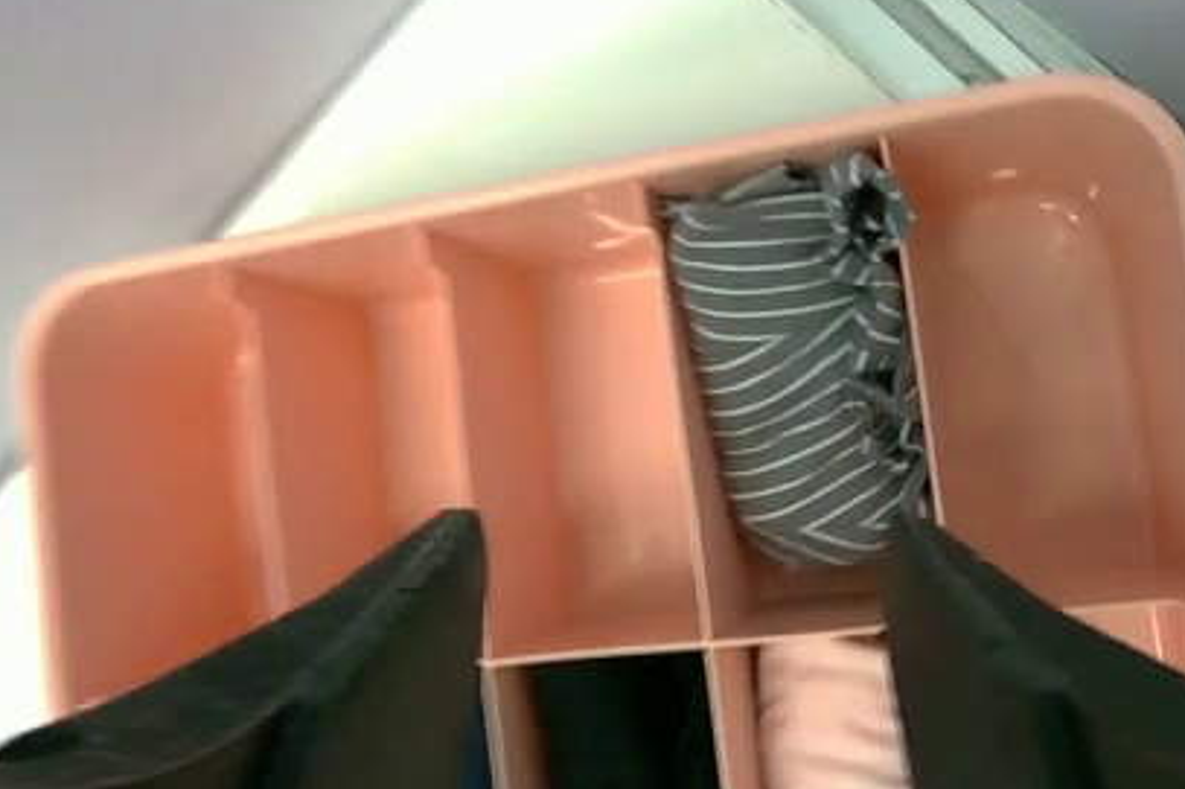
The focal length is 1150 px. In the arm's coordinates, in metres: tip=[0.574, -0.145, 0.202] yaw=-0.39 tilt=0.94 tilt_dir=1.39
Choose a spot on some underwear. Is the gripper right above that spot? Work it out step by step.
Underwear: at (793, 382)
Going straight down, the gripper lands at: (828, 472)
Offset right in the picture ≈ -0.008 m
Offset up in the picture ≈ 0.023 m
Picture right, in the arm's axes = (cos(yaw), sin(yaw)) = (cos(-0.39), sin(-0.39)) = (0.925, -0.380)
Picture up, in the arm's axes = (-sin(yaw), cos(yaw)) = (0.380, 0.925)
Move = offset right × picture right + offset up × picture up = -0.008 × (0.925, -0.380) + 0.023 × (0.380, 0.925) = (0.001, 0.024) m
New position = tip + move = (0.574, -0.145) + (0.001, 0.024) = (0.575, -0.121) m
Length of the move = √(0.001² + 0.024²) = 0.024 m
Lined up (within 0.02 m)? 0.024 ≥ 0.02, so no
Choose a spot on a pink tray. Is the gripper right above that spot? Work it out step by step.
Pink tray: at (1055, 394)
Going straight down, the gripper lands at: (828, 472)
Offset right in the picture ≈ 0.057 m
Offset up in the picture ≈ 0.021 m
Picture right, in the arm's axes = (cos(yaw), sin(yaw)) = (cos(-0.39), sin(-0.39)) = (0.925, -0.380)
Picture up, in the arm's axes = (-sin(yaw), cos(yaw)) = (0.380, 0.925)
Move = offset right × picture right + offset up × picture up = 0.057 × (0.925, -0.380) + 0.021 × (0.380, 0.925) = (0.061, -0.002) m
New position = tip + move = (0.574, -0.145) + (0.061, -0.002) = (0.635, -0.147) m
Length of the move = √(0.061² + (-0.002)²) = 0.061 m
Lined up (within 0.02 m)? 0.061 ≥ 0.02, so no
